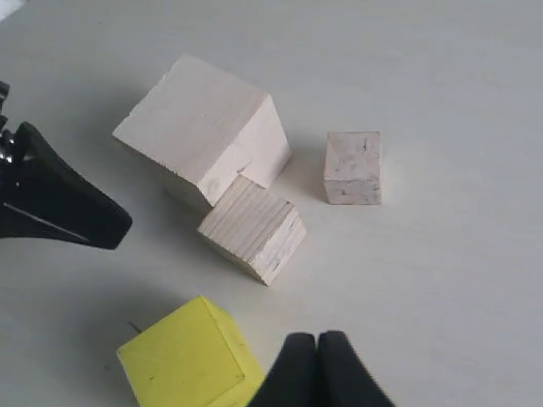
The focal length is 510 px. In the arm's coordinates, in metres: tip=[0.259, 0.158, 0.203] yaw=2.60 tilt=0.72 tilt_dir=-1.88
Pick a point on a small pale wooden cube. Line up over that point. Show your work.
Small pale wooden cube: pixel (351, 173)
Where the gripper would land: (373, 396)
Gap right in the image: about -0.008 m
Gap up in the image: about 0.145 m
Image right, in the arm's axes = (cos(yaw), sin(yaw)) = (cos(2.60), sin(2.60)) = (-0.857, 0.516)
Image up, in the arm's axes = (-sin(yaw), cos(yaw)) = (-0.516, -0.857)
Move = gap right * image right + gap up * image up = -0.008 * (-0.857, 0.516) + 0.145 * (-0.516, -0.857) = (-0.068, -0.128) m
Target = tip + move = (0.259, 0.158) + (-0.068, -0.128) = (0.191, 0.030) m
Distance to move = sqrt((-0.068)^2 + (-0.128)^2) = 0.145 m
Already lined up (within 0.02 m)? 0.145 >= 0.02, so no
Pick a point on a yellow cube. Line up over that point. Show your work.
Yellow cube: pixel (193, 372)
Where the gripper would land: (373, 396)
Gap right in the image: about -0.100 m
Gap up in the image: about 0.011 m
Image right, in the arm's axes = (cos(yaw), sin(yaw)) = (cos(2.60), sin(2.60)) = (-0.857, 0.516)
Image up, in the arm's axes = (-sin(yaw), cos(yaw)) = (-0.516, -0.857)
Move = gap right * image right + gap up * image up = -0.100 * (-0.857, 0.516) + 0.011 * (-0.516, -0.857) = (0.080, -0.061) m
Target = tip + move = (0.259, 0.158) + (0.080, -0.061) = (0.339, 0.097) m
Distance to move = sqrt(0.080^2 + (-0.061)^2) = 0.101 m
Already lined up (within 0.02 m)? 0.101 >= 0.02, so no
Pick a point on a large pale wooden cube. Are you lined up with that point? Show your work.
Large pale wooden cube: pixel (209, 128)
Where the gripper would land: (373, 396)
Gap right in the image: about -0.098 m
Gap up in the image: about 0.165 m
Image right, in the arm's axes = (cos(yaw), sin(yaw)) = (cos(2.60), sin(2.60)) = (-0.857, 0.516)
Image up, in the arm's axes = (-sin(yaw), cos(yaw)) = (-0.516, -0.857)
Move = gap right * image right + gap up * image up = -0.098 * (-0.857, 0.516) + 0.165 * (-0.516, -0.857) = (-0.001, -0.192) m
Target = tip + move = (0.259, 0.158) + (-0.001, -0.192) = (0.258, -0.034) m
Distance to move = sqrt((-0.001)^2 + (-0.192)^2) = 0.192 m
Lined up (within 0.02 m)? 0.192 >= 0.02, so no
